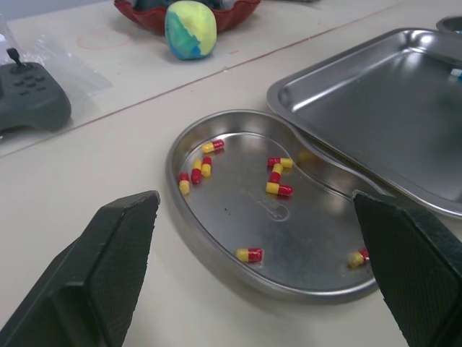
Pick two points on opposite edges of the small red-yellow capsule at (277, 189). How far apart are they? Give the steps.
True size ≈ 2.0 cm
Edge pixels: (266, 187), (293, 192)
Size in the image = √((293 − 266)² + (192 − 187)²) = 27 px
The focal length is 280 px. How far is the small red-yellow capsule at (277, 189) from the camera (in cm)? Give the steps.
Distance = focal length × true size / size in the image = 280 × 2.0 / 27 = 20.7 cm
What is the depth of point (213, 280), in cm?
16.1
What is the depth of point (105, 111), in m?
0.291
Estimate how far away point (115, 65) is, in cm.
36.7
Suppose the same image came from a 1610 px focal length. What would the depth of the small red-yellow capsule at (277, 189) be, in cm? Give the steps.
Distance = focal length × true size / size in the image = 1610 × 2.0 / 27 = 119.3 cm
